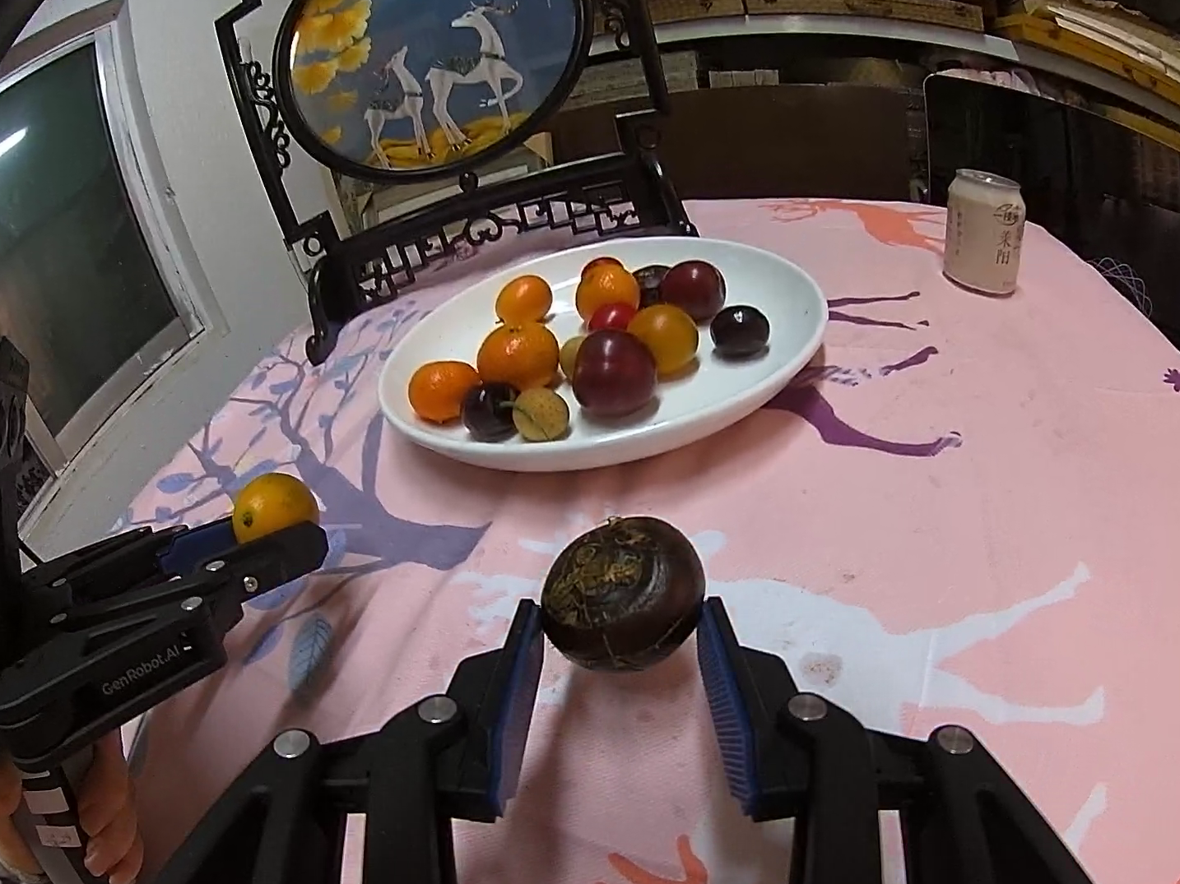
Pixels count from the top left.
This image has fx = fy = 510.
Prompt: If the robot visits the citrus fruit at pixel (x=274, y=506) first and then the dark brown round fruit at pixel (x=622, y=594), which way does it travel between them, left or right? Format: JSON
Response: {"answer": "right"}

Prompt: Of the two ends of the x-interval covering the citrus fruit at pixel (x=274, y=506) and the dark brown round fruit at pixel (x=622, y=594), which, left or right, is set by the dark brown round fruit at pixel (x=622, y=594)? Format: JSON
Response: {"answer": "right"}

